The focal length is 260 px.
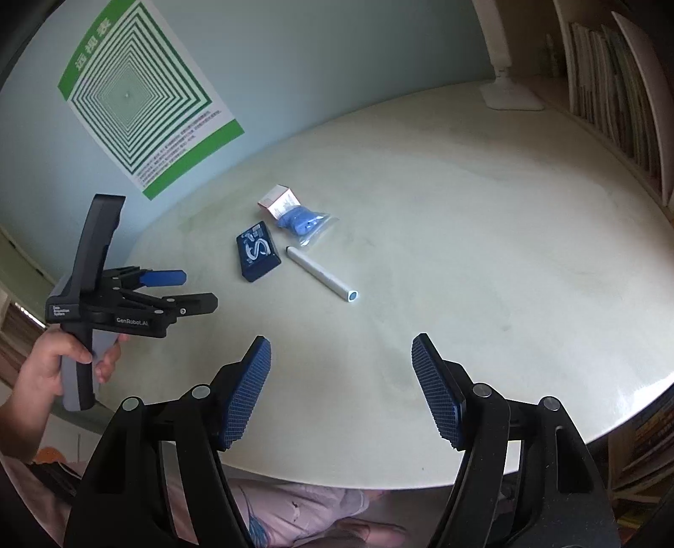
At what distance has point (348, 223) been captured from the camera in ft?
1.02

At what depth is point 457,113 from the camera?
0.36m

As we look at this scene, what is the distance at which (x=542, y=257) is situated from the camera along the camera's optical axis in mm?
179

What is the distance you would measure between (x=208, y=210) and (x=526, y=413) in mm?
665

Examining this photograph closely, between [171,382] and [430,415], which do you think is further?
[171,382]

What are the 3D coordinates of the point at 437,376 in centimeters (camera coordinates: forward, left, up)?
(8.5, -3.7, -3.8)

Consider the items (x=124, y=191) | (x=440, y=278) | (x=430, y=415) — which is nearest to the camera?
(x=430, y=415)

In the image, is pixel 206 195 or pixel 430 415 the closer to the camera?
pixel 430 415

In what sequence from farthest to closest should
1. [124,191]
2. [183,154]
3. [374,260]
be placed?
[124,191] > [183,154] > [374,260]

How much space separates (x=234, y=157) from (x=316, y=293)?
0.60 meters

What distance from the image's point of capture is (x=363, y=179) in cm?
35.2

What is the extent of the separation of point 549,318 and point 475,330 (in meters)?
0.07

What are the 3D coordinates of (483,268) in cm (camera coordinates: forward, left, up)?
(20.4, -12.9, 0.5)

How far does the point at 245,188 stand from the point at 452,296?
48.6 cm

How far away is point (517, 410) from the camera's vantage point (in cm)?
6.5

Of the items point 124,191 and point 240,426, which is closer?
point 240,426

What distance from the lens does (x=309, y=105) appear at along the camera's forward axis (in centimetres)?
54.3

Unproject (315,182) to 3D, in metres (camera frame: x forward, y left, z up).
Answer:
(0.404, 0.035, 0.149)

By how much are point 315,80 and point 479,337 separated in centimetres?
61.8

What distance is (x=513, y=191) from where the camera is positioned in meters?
0.23

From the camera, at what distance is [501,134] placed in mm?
290

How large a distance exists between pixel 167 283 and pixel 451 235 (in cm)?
31.5

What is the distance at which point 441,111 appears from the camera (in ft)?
1.28
